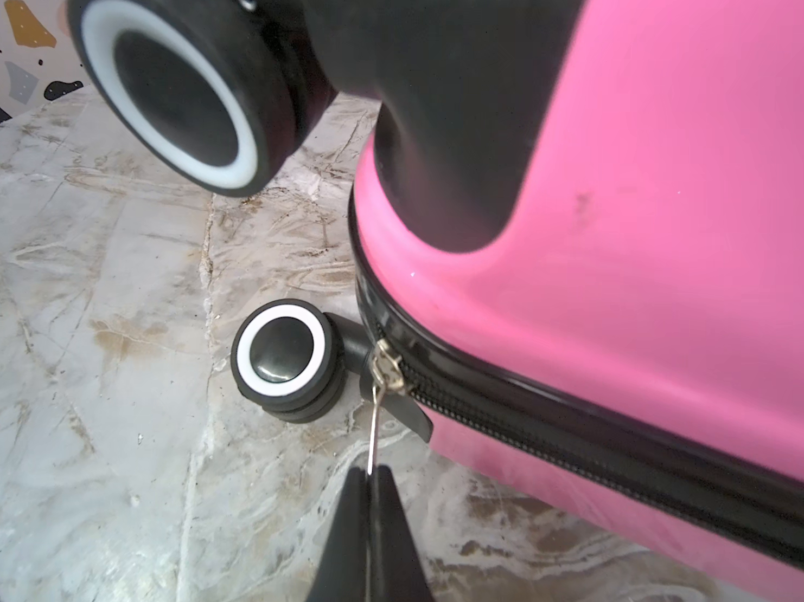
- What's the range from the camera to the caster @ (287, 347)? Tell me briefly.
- Looking through the camera, the caster @ (287, 347) is about 19.3 cm away.
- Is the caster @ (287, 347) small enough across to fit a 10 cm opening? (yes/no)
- Yes.
